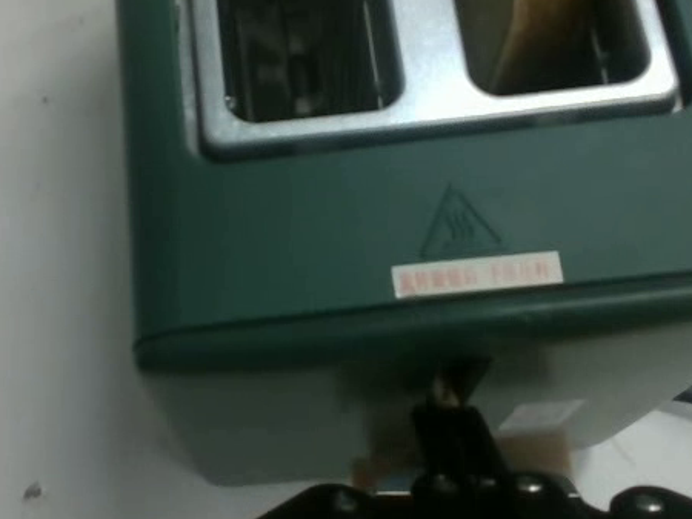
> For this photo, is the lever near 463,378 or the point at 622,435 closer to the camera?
the lever near 463,378
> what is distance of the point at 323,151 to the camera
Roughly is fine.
around 18 centimetres
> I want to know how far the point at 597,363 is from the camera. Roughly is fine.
around 19 centimetres
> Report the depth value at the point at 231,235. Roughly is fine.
around 17 centimetres
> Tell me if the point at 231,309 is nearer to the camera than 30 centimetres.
yep
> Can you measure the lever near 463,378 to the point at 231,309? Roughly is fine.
around 5 centimetres
